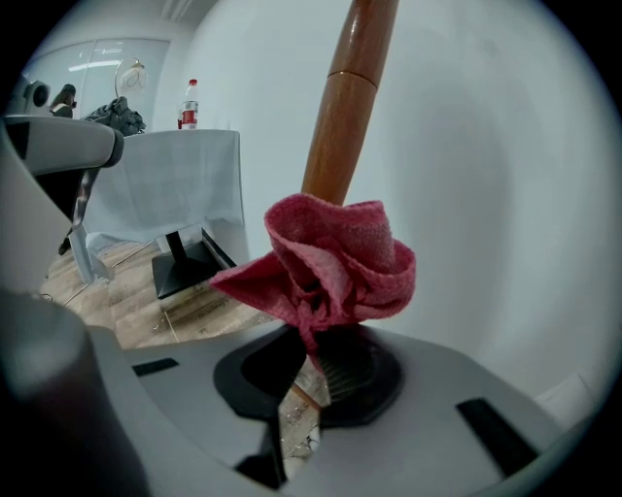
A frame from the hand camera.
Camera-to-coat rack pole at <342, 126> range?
8.4 cm
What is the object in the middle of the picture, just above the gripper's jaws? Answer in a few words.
a bunched pinkish-red cloth
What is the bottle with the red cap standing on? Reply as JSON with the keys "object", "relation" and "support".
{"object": "bottle", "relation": "on", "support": "table with a pale cover"}
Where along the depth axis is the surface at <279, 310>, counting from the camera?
9.5 cm
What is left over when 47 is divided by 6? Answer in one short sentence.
The remainder is 5.
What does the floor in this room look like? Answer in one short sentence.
The floor has a wood-plank look.
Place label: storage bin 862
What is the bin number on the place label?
bin 862
